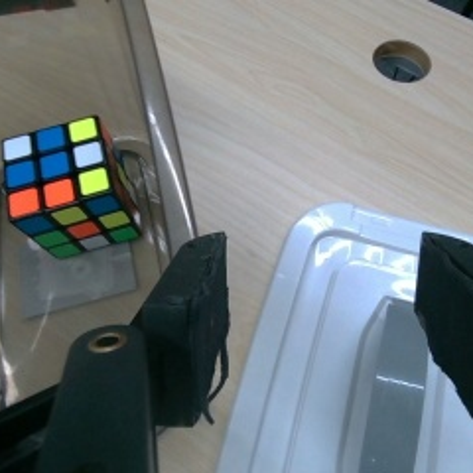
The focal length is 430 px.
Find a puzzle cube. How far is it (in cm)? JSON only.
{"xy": [71, 209], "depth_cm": 22.9}
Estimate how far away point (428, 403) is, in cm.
24.6
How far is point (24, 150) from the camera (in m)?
0.24
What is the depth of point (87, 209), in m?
0.23
